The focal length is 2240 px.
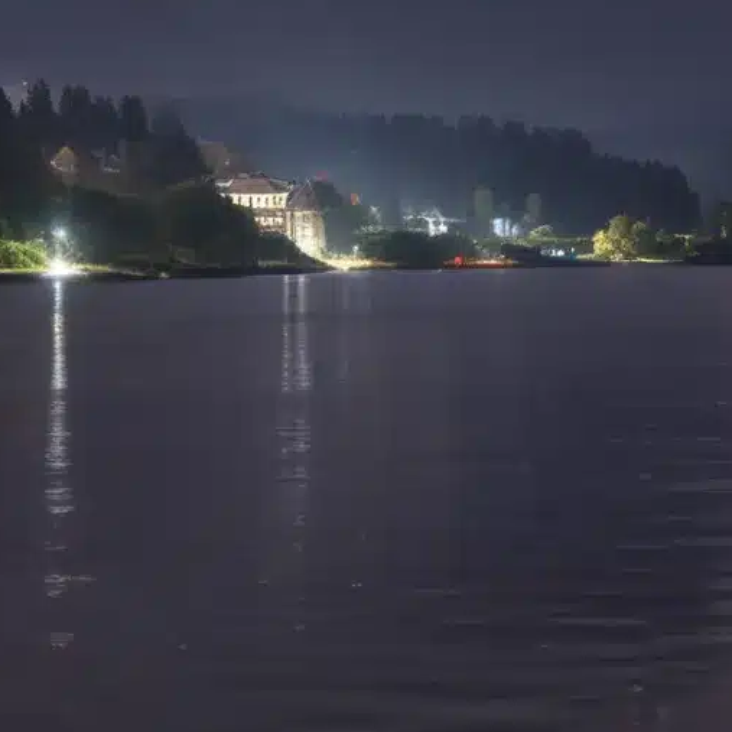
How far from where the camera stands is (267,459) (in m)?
64.1

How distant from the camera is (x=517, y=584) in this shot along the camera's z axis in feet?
126

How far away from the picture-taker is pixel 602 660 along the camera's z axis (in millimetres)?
30536

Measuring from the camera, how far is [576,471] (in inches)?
2366

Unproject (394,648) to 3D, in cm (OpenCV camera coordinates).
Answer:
(40, 392, 3145)

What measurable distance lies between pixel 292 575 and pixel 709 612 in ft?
27.1

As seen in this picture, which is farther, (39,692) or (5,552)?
(5,552)

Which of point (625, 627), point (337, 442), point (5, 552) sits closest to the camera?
point (625, 627)

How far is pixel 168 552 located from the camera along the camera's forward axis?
4284cm

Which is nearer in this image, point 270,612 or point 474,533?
point 270,612

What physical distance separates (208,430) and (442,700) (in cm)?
4808

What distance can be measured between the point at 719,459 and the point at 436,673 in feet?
114

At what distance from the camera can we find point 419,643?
31.9 meters

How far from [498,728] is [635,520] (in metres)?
22.8

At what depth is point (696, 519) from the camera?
48.1 meters

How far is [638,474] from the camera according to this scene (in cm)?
5890

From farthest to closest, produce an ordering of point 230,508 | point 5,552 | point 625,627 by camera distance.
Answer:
point 230,508
point 5,552
point 625,627

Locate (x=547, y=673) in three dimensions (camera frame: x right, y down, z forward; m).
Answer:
(2.35, 3.97, 29.41)

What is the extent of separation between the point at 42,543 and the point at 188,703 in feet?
55.7

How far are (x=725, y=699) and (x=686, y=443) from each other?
41222mm

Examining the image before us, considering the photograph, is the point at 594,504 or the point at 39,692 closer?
the point at 39,692

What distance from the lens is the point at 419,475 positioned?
195 ft

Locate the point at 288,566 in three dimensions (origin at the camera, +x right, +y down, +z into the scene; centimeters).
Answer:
(-142, 364, 4096)
